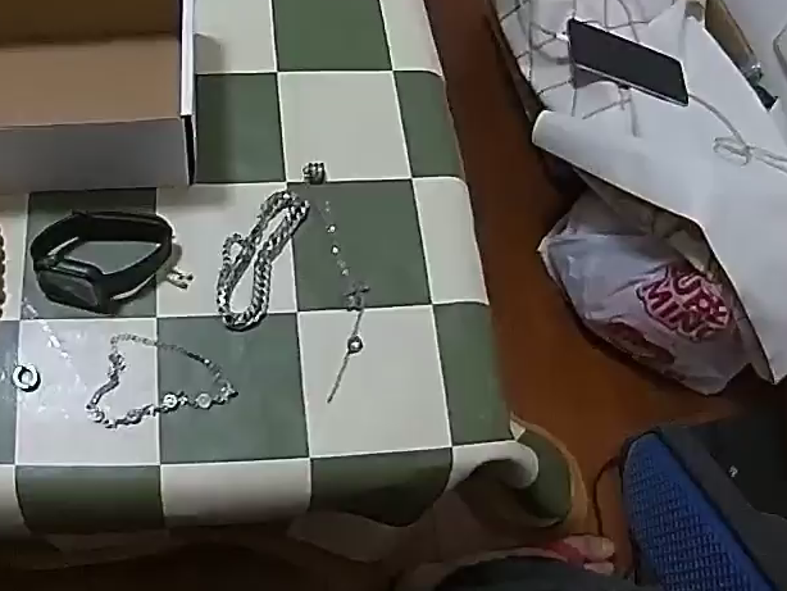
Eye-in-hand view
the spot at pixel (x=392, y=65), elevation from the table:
0 mm
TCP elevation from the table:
278 mm
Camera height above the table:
409 mm
